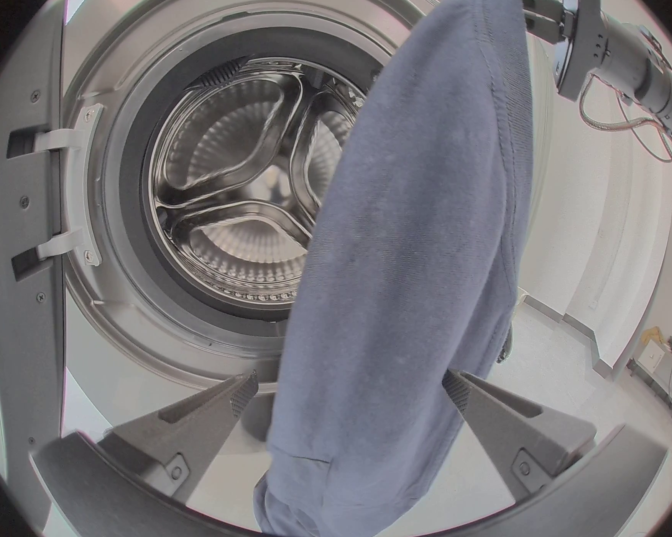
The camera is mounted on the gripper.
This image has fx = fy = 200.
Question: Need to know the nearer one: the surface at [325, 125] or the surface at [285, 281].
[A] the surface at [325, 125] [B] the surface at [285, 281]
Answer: A

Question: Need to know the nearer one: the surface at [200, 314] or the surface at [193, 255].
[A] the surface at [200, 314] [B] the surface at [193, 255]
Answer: A

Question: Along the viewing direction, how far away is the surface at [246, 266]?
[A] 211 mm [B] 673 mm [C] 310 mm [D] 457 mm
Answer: D

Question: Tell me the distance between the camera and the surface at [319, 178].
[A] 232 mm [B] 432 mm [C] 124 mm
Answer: B

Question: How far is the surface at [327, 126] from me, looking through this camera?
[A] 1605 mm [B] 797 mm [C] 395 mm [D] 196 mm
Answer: C

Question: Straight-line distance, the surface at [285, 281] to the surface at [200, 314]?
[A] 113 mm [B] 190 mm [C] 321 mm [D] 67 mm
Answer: C

